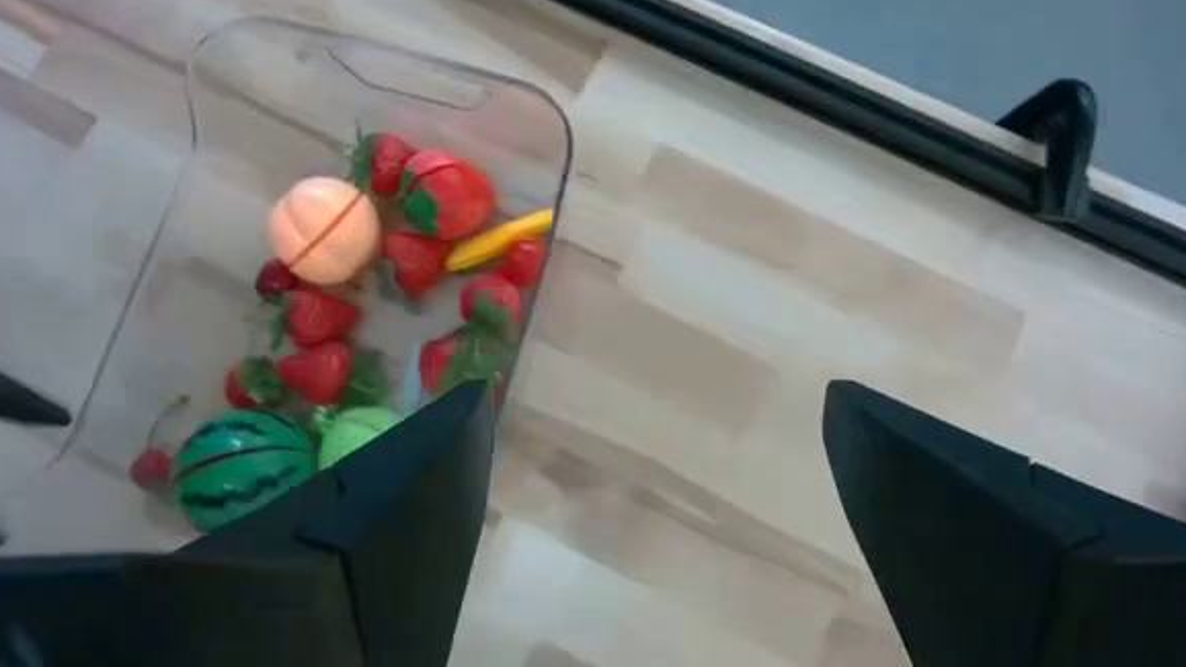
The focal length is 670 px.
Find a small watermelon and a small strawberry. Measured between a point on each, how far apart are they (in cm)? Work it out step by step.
Small watermelon: at (245, 458), depth ≈ 29.3 cm
Small strawberry: at (415, 253), depth ≈ 33.9 cm
Difference across the image ≈ 11.2 cm
Depth difference = 33.9 - 29.3 = 4.6 cm
Distance = sqrt(difference across the image^2 + depth difference^2) = sqrt(11.2^2 + 4.6^2) = 12.1 cm
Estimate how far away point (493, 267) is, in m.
0.36
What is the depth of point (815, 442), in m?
0.35
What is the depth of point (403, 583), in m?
0.07
